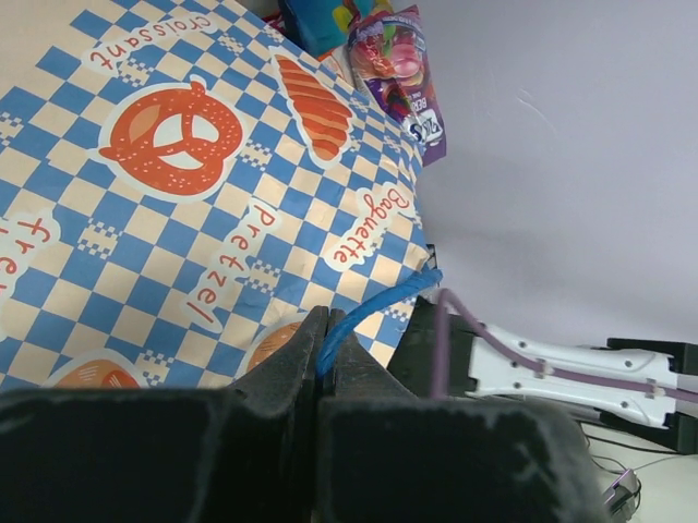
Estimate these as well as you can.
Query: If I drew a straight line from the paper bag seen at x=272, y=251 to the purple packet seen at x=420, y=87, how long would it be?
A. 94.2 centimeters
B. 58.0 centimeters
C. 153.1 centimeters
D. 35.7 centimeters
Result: D
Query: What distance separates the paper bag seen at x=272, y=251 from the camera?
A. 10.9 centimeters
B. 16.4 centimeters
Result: B
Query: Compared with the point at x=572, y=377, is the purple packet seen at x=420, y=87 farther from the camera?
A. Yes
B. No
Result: A
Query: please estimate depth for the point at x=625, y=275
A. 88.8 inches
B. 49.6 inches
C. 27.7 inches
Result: C
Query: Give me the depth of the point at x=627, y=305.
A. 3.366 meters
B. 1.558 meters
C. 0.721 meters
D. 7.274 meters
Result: C
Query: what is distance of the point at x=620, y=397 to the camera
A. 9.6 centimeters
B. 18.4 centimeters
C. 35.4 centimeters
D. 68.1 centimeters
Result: C
